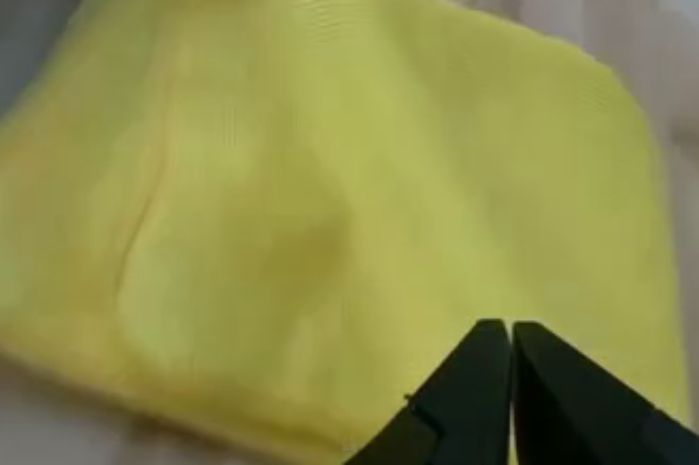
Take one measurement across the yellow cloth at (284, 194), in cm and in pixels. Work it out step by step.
Real size ≈ 19.6 cm
Edges: (21, 98), (678, 339)
Apparent size = √((678 − 21)² + (339 − 98)²) = 700 px
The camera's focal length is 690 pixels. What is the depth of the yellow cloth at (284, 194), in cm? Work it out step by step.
Distance = focal length × real size ÷ apparent size = 690 × 19.6 ÷ 700 = 19.3 cm
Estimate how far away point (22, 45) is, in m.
0.182
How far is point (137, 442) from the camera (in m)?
0.145
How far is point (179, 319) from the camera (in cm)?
15.5
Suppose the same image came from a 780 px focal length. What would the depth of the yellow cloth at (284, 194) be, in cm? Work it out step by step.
Distance = focal length × real size ÷ apparent size = 780 × 19.6 ÷ 700 = 21.8 cm
